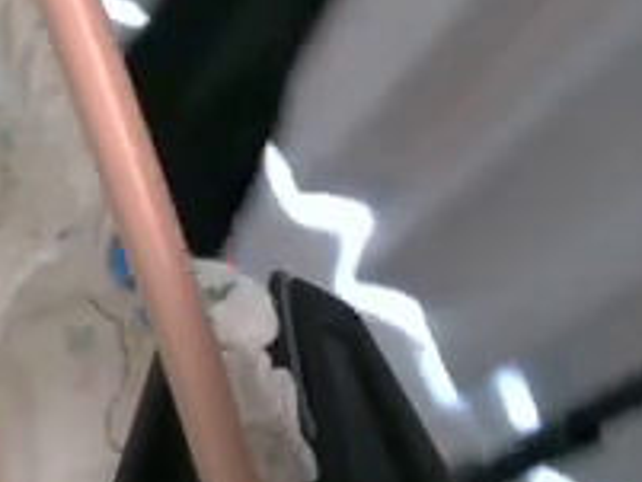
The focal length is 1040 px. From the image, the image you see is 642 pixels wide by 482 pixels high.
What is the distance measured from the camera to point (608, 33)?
99.7 cm

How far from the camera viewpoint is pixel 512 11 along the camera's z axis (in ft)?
3.427

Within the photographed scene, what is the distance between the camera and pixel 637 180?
41.38 inches

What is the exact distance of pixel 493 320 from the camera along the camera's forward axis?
1.226m

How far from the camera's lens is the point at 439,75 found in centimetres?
112.1
